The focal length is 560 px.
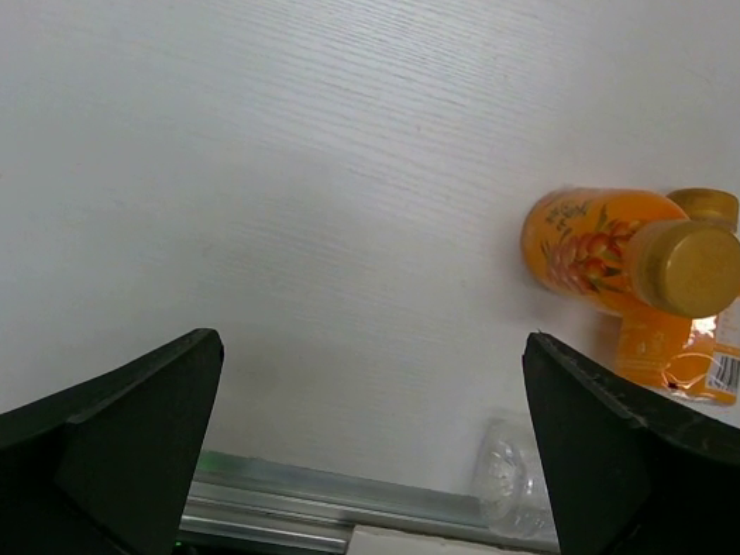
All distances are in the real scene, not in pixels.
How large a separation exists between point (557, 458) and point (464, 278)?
0.689ft

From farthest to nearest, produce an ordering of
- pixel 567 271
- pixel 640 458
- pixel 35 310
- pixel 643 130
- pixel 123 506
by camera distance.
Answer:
1. pixel 643 130
2. pixel 35 310
3. pixel 567 271
4. pixel 123 506
5. pixel 640 458

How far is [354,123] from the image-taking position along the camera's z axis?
300 millimetres

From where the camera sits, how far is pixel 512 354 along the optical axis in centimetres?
33.6

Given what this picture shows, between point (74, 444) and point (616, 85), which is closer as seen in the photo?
point (74, 444)

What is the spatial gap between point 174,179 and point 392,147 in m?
0.118

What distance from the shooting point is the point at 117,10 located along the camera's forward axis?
277 mm

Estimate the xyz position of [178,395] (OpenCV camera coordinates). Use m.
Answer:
(-0.042, 0.026, 0.123)

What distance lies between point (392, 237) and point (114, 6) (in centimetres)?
18.2

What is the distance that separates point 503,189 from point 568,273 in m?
0.071

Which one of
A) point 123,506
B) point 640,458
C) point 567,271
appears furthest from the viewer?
point 567,271

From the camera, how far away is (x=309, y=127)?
298 millimetres

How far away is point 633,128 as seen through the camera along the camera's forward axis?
32.0 centimetres

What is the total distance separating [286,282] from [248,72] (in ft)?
0.369

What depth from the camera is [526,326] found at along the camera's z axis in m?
0.334

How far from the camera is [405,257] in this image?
317 millimetres

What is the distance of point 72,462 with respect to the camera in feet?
0.275

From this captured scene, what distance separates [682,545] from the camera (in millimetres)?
67

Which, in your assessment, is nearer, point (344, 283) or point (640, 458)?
point (640, 458)

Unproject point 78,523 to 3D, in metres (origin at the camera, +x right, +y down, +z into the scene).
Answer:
(-0.045, 0.038, 0.085)

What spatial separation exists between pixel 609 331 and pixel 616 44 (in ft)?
0.560

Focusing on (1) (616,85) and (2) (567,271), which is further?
(1) (616,85)

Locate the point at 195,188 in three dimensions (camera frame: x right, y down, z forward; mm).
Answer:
(-92, -47, 296)
